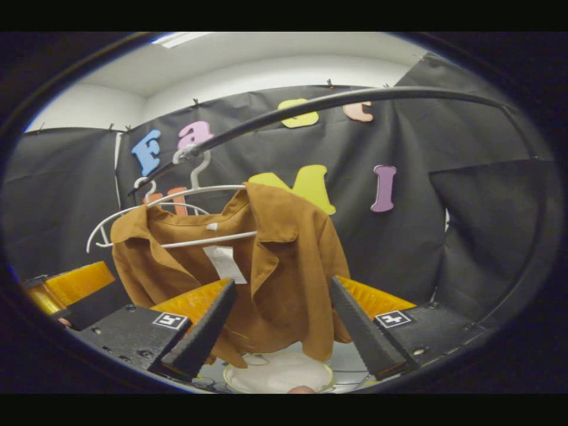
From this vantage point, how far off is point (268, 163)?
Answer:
0.81 m from the camera.
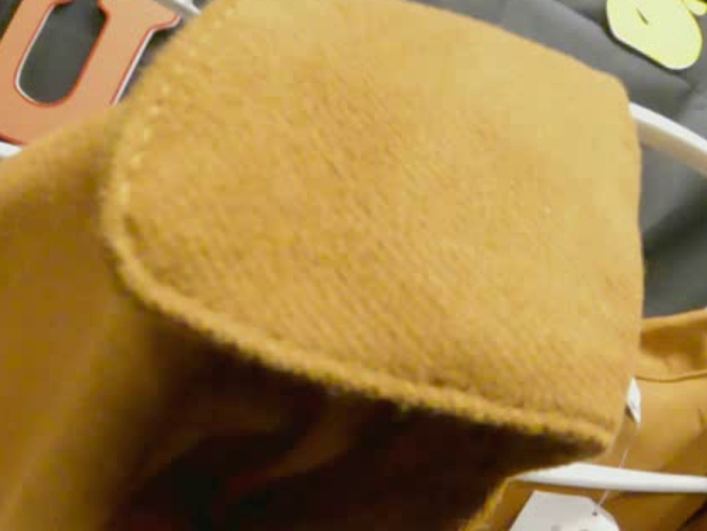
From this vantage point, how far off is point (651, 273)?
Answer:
0.67 m from the camera.
